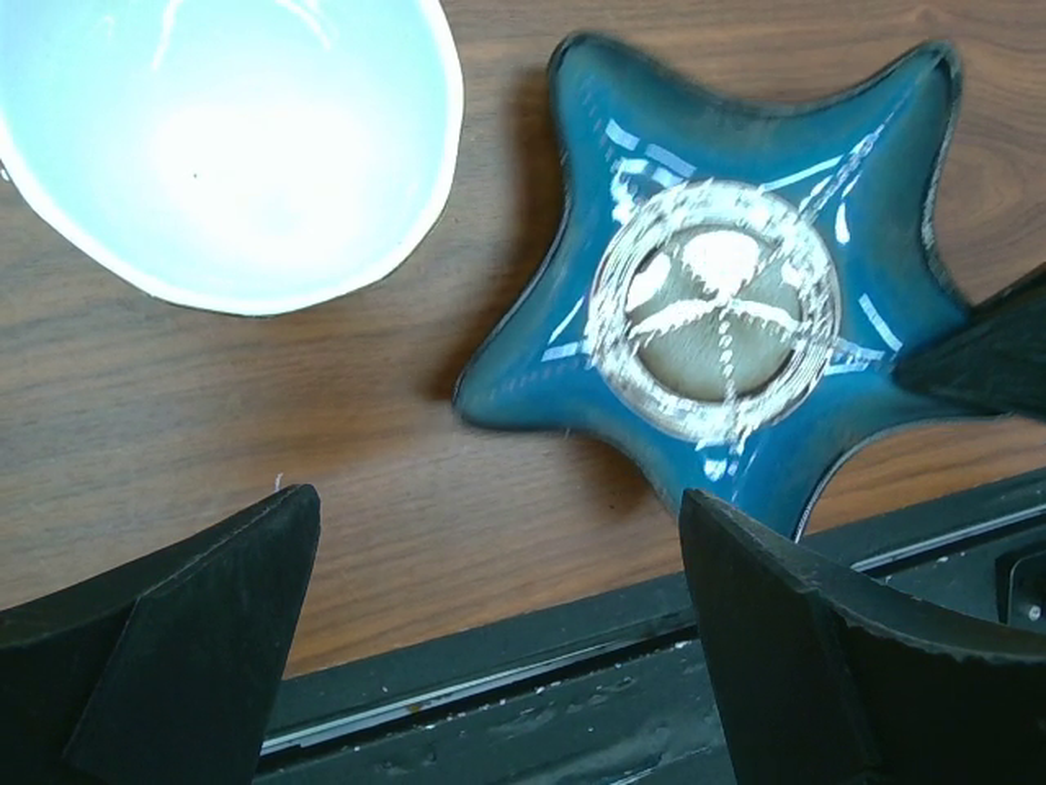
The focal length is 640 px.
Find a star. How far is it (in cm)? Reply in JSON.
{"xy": [739, 278], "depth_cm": 25.1}
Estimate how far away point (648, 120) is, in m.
0.231
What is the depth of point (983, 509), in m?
0.383
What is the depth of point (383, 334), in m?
0.243
